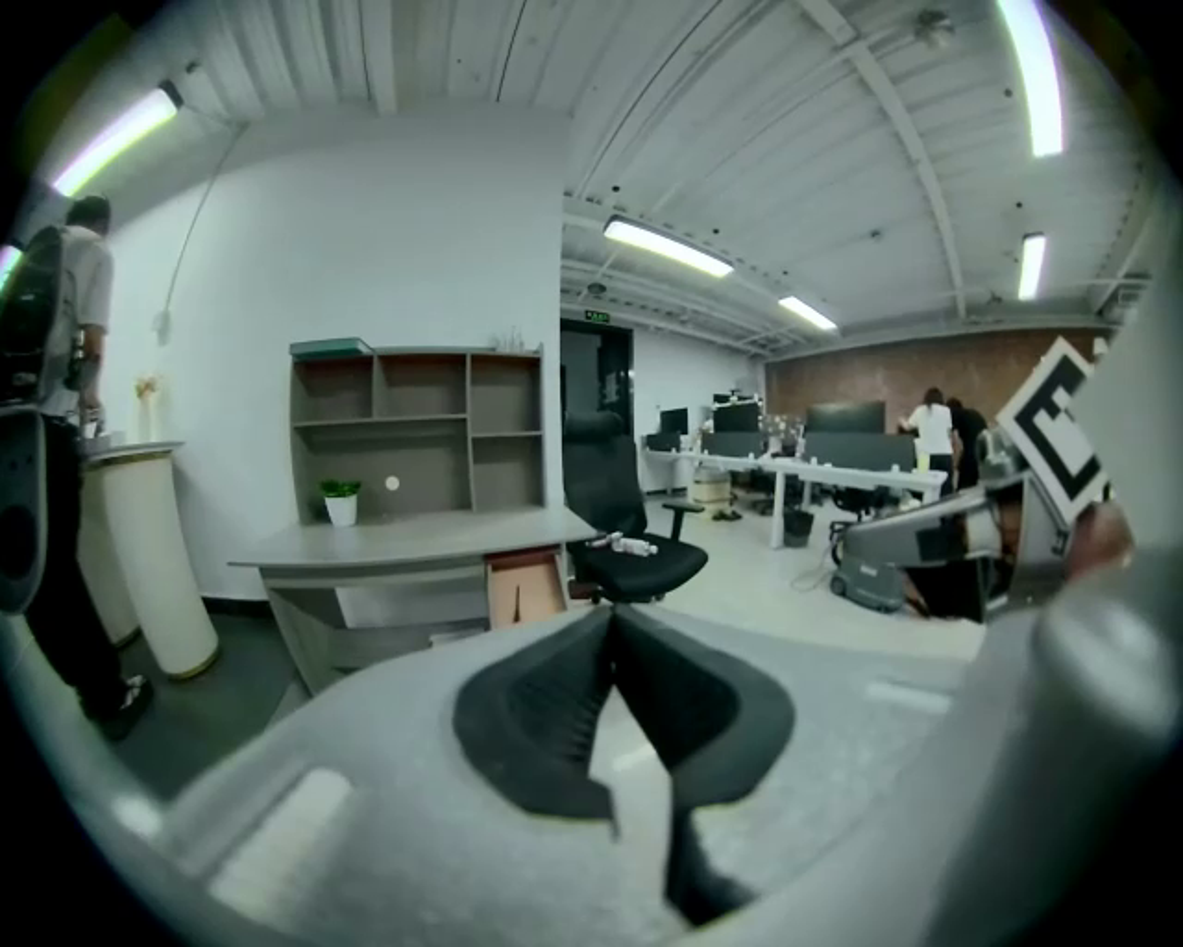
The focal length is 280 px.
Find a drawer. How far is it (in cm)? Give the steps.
Pixel: (525, 585)
Endpoints: (488, 593), (562, 582)
Size in the image = √((562 - 488)² + (593 - 582)²) = 75 px
Real size ≈ 19.6 cm
Depth = focal length · real size / size in the image = 280 · 19.6 / 75 = 73.2 cm
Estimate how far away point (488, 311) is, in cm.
92.3
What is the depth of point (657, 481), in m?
4.059
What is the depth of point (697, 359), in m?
4.168
